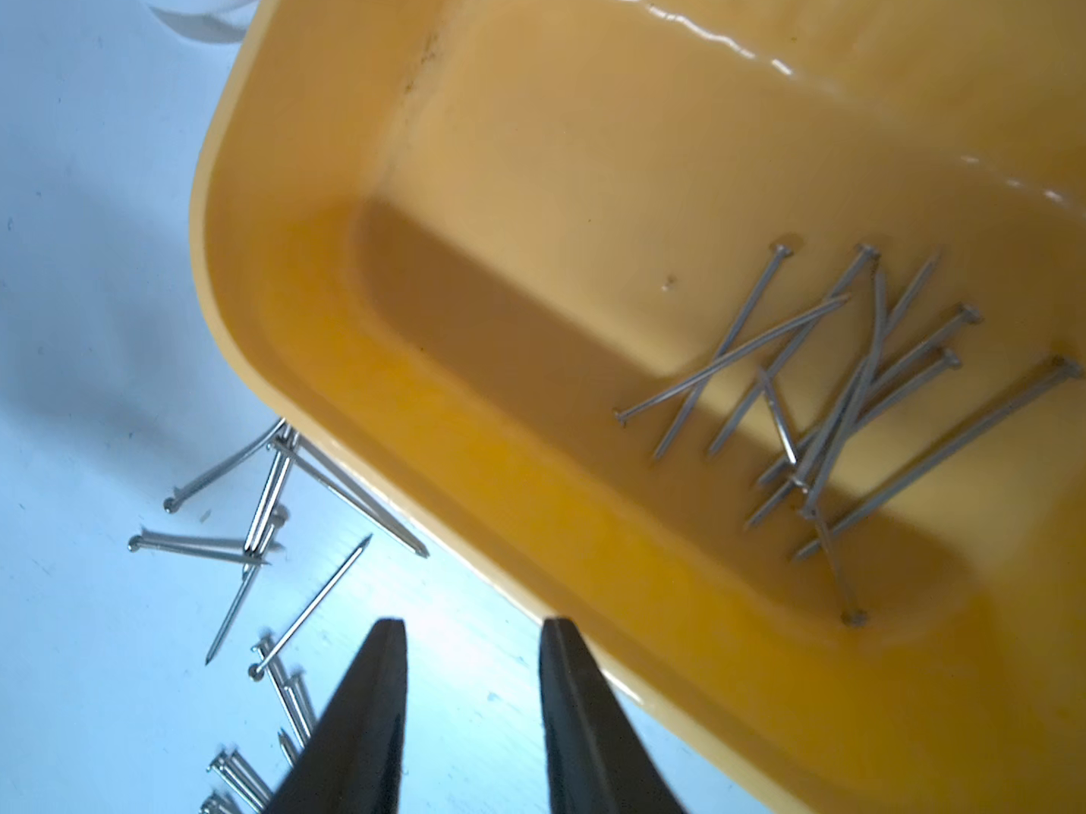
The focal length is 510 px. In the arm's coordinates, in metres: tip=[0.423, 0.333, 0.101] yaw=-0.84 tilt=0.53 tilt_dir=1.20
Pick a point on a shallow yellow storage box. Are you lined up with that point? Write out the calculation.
Shallow yellow storage box: at (542, 104)
Going straight down, the gripper lands at: (497, 592)
Gap right in the image ≈ 0.002 m
Gap up in the image ≈ 0.130 m
Image right, in the arm's axes = (cos(yaw), sin(yaw)) = (cos(-0.84), sin(-0.84)) = (0.667, -0.745)
Image up, in the arm's axes = (-sin(yaw), cos(yaw)) = (0.745, 0.667)
Move = gap right · image right + gap up · image up = 0.002 · (0.667, -0.745) + 0.130 · (0.745, 0.667) = (0.098, 0.085) m
Target = tip + move = (0.423, 0.333) + (0.098, 0.085) = (0.521, 0.418) m
Length of the move = √(0.098² + 0.085²) = 0.130 m
Lined up (within 0.02 m)? 0.130 ≥ 0.02, so no
